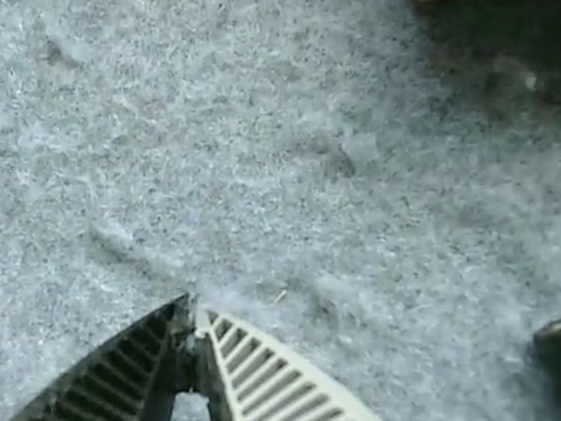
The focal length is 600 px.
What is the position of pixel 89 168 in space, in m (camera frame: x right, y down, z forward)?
(-0.051, -0.011, 0.159)

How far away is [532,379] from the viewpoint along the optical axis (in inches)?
5.57

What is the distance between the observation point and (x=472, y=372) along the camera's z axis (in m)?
0.143

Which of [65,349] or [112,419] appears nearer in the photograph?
[112,419]

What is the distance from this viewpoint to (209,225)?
15.3cm

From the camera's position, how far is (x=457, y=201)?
0.491 feet

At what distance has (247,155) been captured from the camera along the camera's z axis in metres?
0.156

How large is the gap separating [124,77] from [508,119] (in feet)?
0.325

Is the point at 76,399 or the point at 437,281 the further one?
the point at 437,281

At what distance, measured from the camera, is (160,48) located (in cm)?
16.4

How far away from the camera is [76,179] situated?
15.9 centimetres

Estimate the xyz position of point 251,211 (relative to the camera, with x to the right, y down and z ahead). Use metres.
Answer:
(-0.007, 0.000, 0.153)

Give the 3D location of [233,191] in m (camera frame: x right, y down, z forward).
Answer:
(-0.012, -0.005, 0.155)

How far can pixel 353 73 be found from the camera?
158mm

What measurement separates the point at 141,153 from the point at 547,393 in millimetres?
113

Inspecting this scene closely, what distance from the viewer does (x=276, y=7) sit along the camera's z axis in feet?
0.534

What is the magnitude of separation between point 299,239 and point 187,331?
0.043 metres

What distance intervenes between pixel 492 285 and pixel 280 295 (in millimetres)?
49

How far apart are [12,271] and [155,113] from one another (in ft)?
0.187

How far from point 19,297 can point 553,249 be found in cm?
13.3

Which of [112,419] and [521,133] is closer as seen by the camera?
[112,419]
